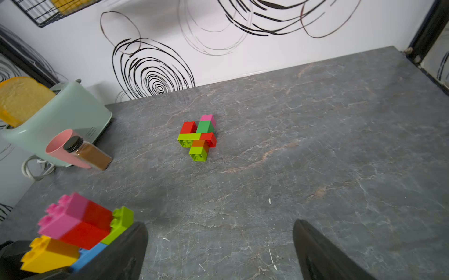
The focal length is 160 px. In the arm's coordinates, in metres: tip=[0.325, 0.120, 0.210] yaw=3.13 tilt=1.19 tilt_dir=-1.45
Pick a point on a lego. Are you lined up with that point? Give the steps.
Lego: pixel (50, 255)
Spot straight below the gripper: (261, 262)
Error right in the picture ≈ -0.219 m
Error up in the picture ≈ -0.004 m
Picture right, in the arm's axes = (cos(yaw), sin(yaw)) = (cos(3.13), sin(3.13)) = (-1.000, 0.012)
Picture up, in the arm's axes = (-sin(yaw), cos(yaw)) = (-0.012, -1.000)
Move = error right × picture right + error up × picture up = -0.219 × (-1.000, 0.012) + (-0.004) × (-0.012, -1.000) = (0.219, 0.001) m
Target = tip + move = (0.325, 0.120) + (0.219, 0.001) = (0.544, 0.121) m
Distance to move = √(0.219² + 0.001²) = 0.219 m
Lined up (within 0.02 m)? 0.219 ≥ 0.02, so no
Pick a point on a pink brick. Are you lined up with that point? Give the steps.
Pink brick: pixel (66, 213)
Spot straight below the gripper: (261, 262)
Error right in the picture ≈ -0.177 m
Error up in the picture ≈ 0.027 m
Picture right, in the arm's axes = (cos(yaw), sin(yaw)) = (cos(3.13), sin(3.13)) = (-1.000, 0.012)
Picture up, in the arm's axes = (-sin(yaw), cos(yaw)) = (-0.012, -1.000)
Move = error right × picture right + error up × picture up = -0.177 × (-1.000, 0.012) + 0.027 × (-0.012, -1.000) = (0.177, -0.029) m
Target = tip + move = (0.325, 0.120) + (0.177, -0.029) = (0.502, 0.091) m
Distance to move = √(0.177² + (-0.029)²) = 0.179 m
Lined up (within 0.02 m)? 0.179 ≥ 0.02, so no
